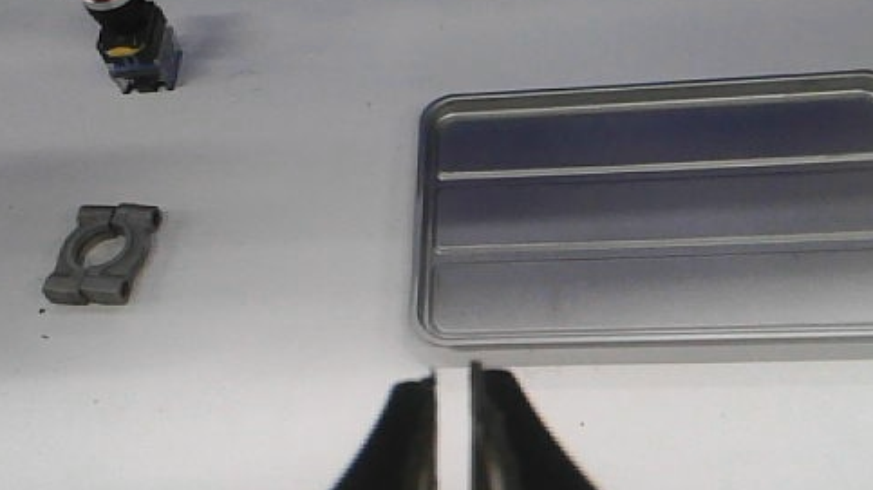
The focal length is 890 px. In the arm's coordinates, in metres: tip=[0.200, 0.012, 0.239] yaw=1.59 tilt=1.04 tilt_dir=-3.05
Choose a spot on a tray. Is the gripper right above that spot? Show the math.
Tray: pixel (761, 208)
Going straight down, the gripper lands: below the image
Gap right in the image ≈ 0.112 m
Gap up in the image ≈ 0.201 m
Image right, in the arm's axes = (cos(yaw), sin(yaw)) = (cos(1.59), sin(1.59)) = (-0.019, 1.000)
Image up, in the arm's axes = (-sin(yaw), cos(yaw)) = (-1.000, -0.019)
Move = gap right × image right + gap up × image up = 0.112 × (-0.019, 1.000) + 0.201 × (-1.000, -0.019) = (-0.203, 0.108) m
Goal = tip + move = (0.200, 0.012) + (-0.203, 0.108) = (-0.003, 0.120) m
Length of the move = √((-0.203)² + 0.108²) = 0.230 m
Lined up (within 0.02 m)? 0.230 ≥ 0.02, so no
